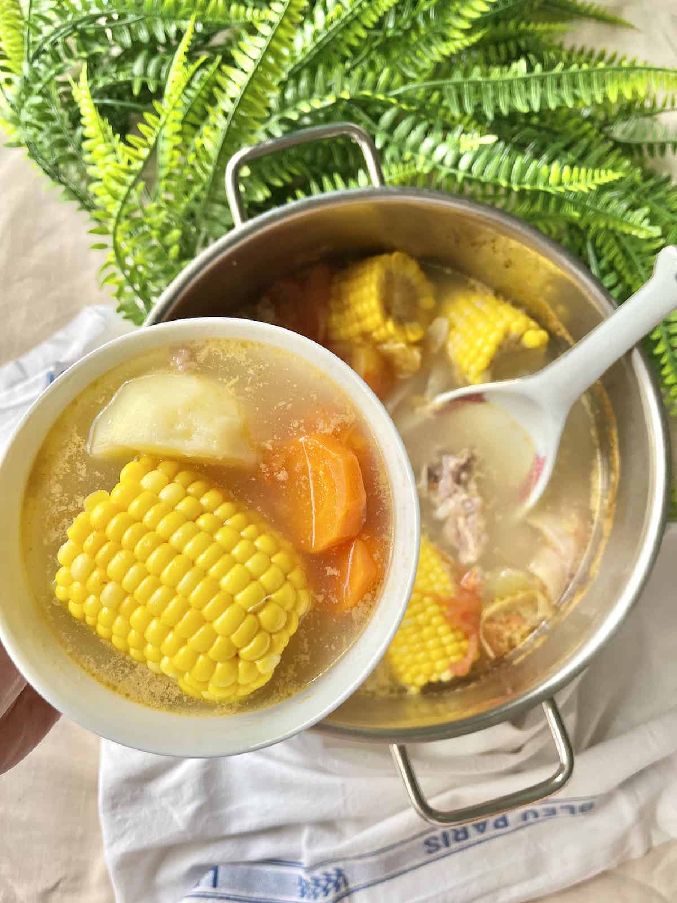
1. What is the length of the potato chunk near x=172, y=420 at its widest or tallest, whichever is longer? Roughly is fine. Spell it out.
four centimetres
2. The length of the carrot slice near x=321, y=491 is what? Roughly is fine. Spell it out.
three centimetres
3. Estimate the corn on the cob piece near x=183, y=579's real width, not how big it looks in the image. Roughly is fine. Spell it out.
five centimetres
